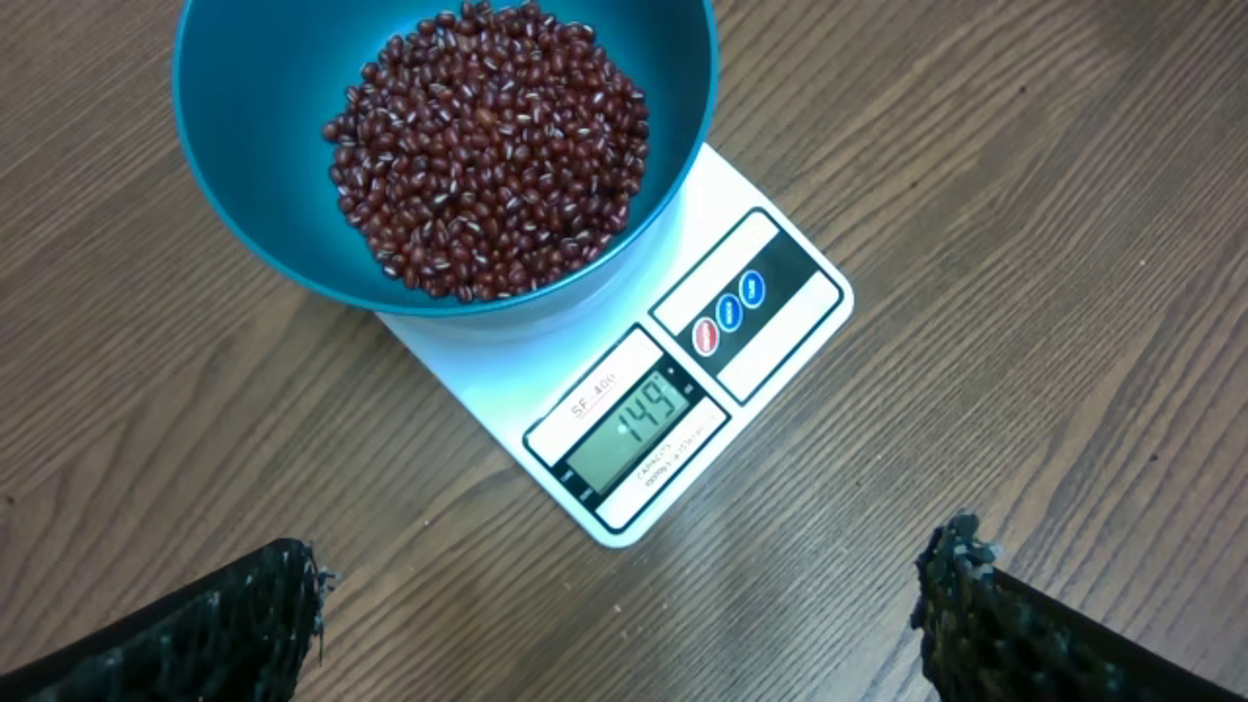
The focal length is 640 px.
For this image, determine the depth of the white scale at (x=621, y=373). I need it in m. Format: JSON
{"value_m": 0.259}

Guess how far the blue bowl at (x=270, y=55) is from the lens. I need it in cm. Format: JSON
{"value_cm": 22.5}

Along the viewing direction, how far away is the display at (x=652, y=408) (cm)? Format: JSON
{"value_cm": 26.0}

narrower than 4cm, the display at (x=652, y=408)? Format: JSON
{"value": true}

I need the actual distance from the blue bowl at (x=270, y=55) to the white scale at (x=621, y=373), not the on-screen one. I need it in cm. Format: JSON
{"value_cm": 17.4}

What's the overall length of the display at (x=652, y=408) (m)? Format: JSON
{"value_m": 0.051}

